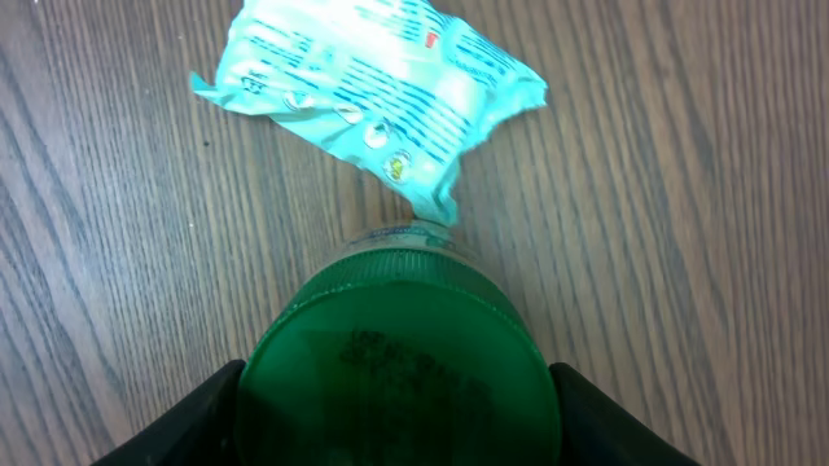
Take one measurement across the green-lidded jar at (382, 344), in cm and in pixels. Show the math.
True size: about 4.9 cm
Edges: (258, 344), (534, 344)
Apparent size = 534 - 258 = 276 px
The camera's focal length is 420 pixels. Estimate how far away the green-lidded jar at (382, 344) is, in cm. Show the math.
Distance from the camera = focal length * true size / apparent size = 420 * 4.9 / 276 = 7.5 cm
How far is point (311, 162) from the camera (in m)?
0.185
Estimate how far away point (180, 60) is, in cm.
18.0
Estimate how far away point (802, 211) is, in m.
0.191
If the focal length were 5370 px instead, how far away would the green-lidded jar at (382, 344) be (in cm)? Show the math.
Distance from the camera = focal length * true size / apparent size = 5370 * 4.9 / 276 = 95.3 cm
